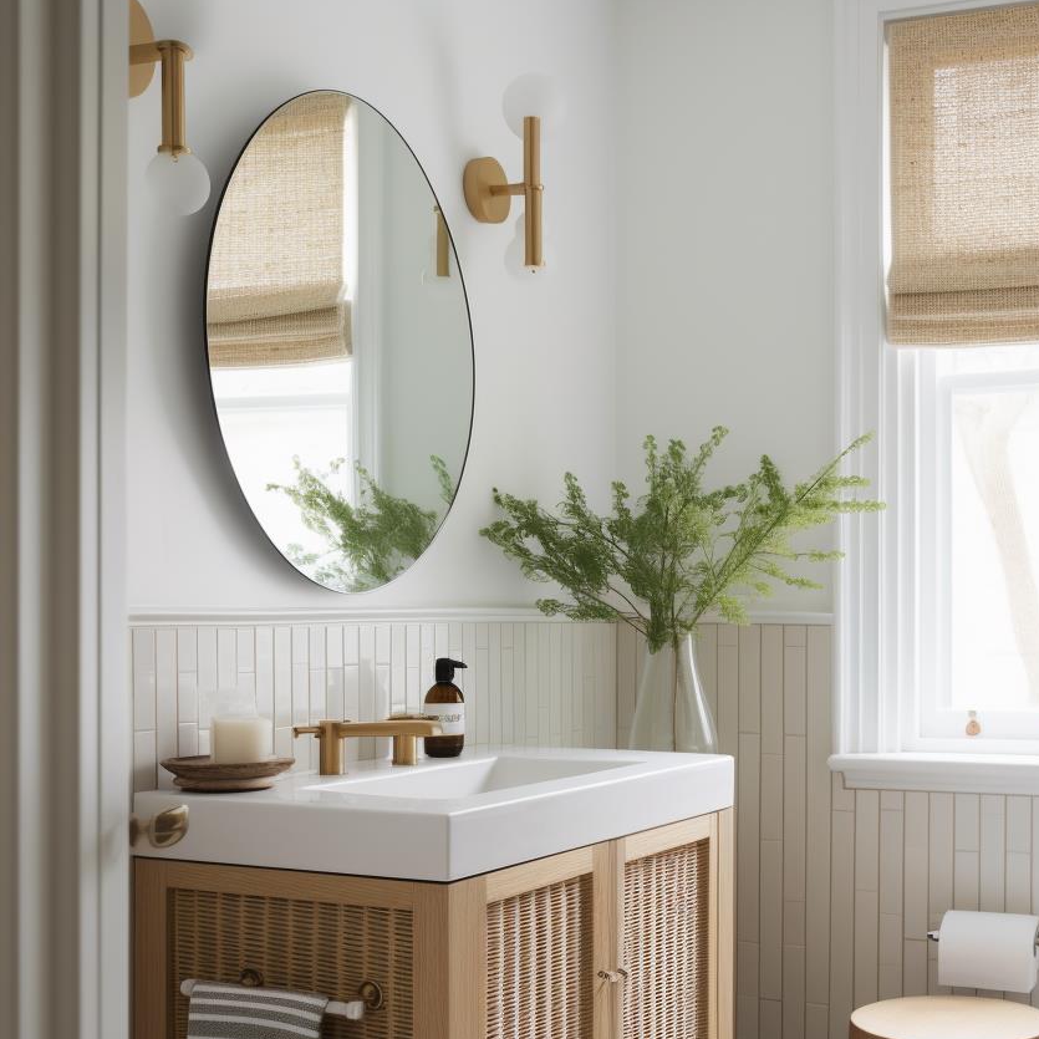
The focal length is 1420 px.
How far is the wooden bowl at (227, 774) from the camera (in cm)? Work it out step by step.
Edge pixels: (160, 765), (293, 765)
True span ≈ 15.8 cm
Span in pixels = 293 − 160 = 133 px
Distance = focal length × true span / span in pixels = 1420 × 15.8 / 133 = 168.7 cm
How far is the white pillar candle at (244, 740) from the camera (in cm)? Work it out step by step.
Edge pixels: (210, 740), (272, 740)
True span ≈ 7.4 cm
Span in pixels = 272 − 210 = 62 px
Distance = focal length × true span / span in pixels = 1420 × 7.4 / 62 = 169.5 cm
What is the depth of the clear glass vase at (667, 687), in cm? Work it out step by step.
Edge pixels: (688, 634), (688, 752)
True span ≈ 21.9 cm
Span in pixels = 752 − 634 = 118 px
Distance = focal length × true span / span in pixels = 1420 × 21.9 / 118 = 263.5 cm
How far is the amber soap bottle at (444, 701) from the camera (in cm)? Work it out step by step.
Edge pixels: (445, 657), (443, 758)
True span ≈ 15.7 cm
Span in pixels = √((445 − 443)² + (758 − 657)²) = 101 px
Distance = focal length × true span / span in pixels = 1420 × 15.7 / 101 = 220.7 cm
